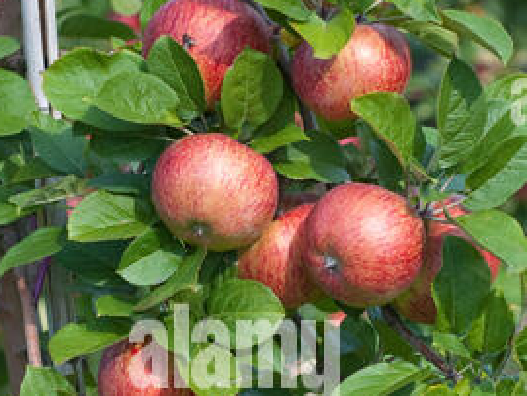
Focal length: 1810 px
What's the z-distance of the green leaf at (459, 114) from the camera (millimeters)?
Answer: 1038 mm
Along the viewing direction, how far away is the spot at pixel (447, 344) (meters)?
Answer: 1.051 m
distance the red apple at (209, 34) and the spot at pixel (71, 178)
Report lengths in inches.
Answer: 4.7 in
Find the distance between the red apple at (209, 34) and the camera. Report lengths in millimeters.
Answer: 1058 mm
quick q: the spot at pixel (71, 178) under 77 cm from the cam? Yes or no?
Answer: No
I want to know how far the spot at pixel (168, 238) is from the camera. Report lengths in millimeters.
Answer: 1071 mm
